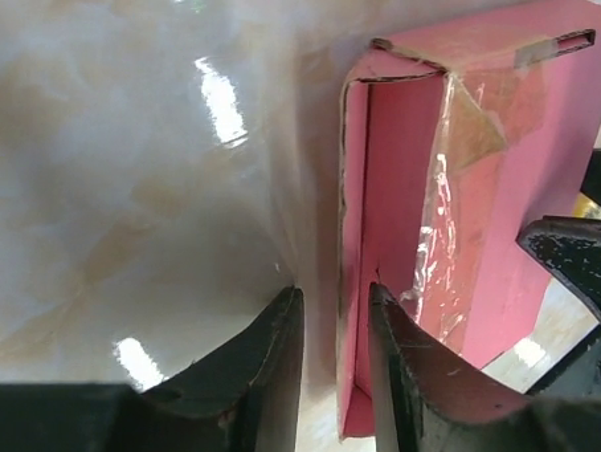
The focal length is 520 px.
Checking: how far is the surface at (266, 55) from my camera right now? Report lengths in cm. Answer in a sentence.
Measured from the camera, the surface at (266, 55) is 11.1 centimeters away.
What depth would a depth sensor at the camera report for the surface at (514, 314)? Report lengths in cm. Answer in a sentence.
The depth of the surface at (514, 314) is 19.0 centimeters.
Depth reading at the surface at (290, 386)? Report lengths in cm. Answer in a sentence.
Looking through the camera, the surface at (290, 386) is about 9.8 centimeters away.
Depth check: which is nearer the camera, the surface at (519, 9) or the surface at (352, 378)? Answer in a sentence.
In this photo, of the surface at (519, 9) and the surface at (352, 378), the one closer to the camera is the surface at (519, 9).
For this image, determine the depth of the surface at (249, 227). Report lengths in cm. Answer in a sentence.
The camera sees the surface at (249, 227) at a depth of 13.1 centimeters.
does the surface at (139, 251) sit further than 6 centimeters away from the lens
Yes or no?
Yes.
